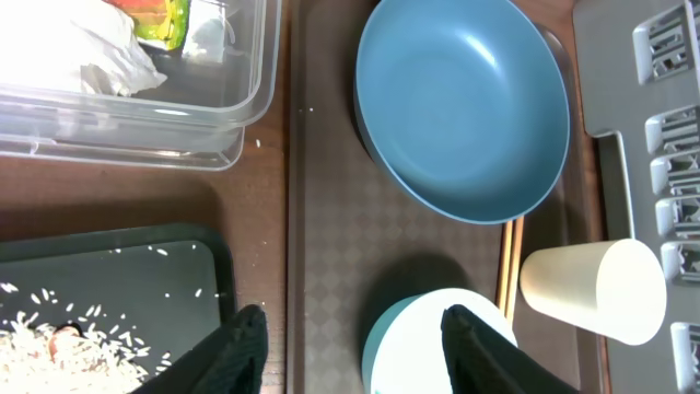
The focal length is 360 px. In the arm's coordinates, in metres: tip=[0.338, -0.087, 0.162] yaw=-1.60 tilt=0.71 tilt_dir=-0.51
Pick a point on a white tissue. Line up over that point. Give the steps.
White tissue: at (71, 49)
Where the gripper would land: (262, 281)
Gap right in the image ≈ -0.112 m
Gap up in the image ≈ 0.125 m
Image right, in the arm's axes = (cos(yaw), sin(yaw)) = (cos(-1.60), sin(-1.60)) = (-0.029, -1.000)
Image up, in the arm's axes = (-sin(yaw), cos(yaw)) = (1.000, -0.029)
Move = gap right × image right + gap up × image up = -0.112 × (-0.029, -1.000) + 0.125 × (1.000, -0.029) = (0.128, 0.108) m
Goal = tip + move = (0.338, -0.087) + (0.128, 0.108) = (0.466, 0.021) m
Length of the move = √(0.128² + 0.108²) = 0.167 m
Lined up already (within 0.02 m)? 0.167 ≥ 0.02, so no
